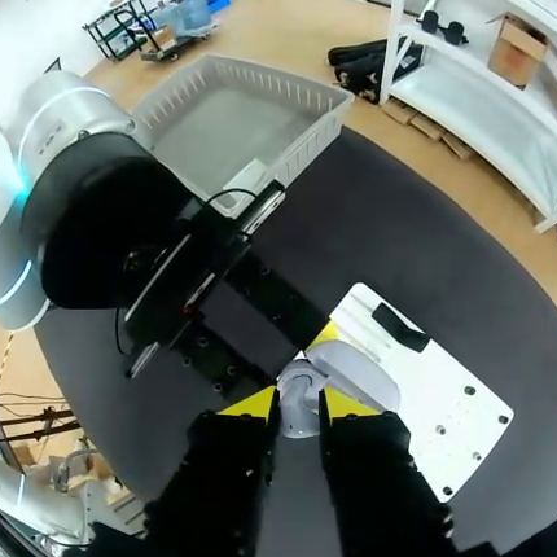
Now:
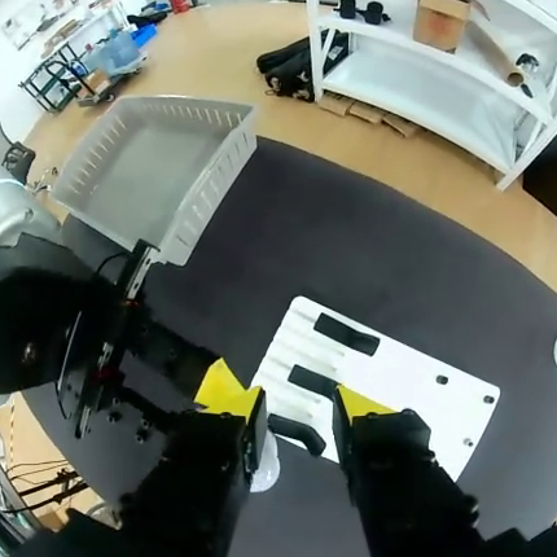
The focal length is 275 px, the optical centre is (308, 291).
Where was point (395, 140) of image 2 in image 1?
[449, 159]
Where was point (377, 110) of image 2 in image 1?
[438, 127]
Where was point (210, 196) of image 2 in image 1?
[294, 167]
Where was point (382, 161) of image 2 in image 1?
[434, 177]
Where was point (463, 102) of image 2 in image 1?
[520, 139]
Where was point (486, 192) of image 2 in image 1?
[525, 230]
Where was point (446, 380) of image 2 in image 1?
[473, 391]
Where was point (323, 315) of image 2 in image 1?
[382, 305]
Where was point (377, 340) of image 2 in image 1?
[426, 339]
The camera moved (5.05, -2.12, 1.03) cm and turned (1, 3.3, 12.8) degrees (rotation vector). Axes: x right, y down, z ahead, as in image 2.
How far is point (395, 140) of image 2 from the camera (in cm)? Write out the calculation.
Same point in image 1: (449, 159)
Lens distortion: too large to triangulate
Depth by eye: about 121.6 cm
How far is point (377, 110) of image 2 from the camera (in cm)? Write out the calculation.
Same point in image 1: (438, 127)
Lens distortion: too large to triangulate
Depth by eye: about 120.4 cm
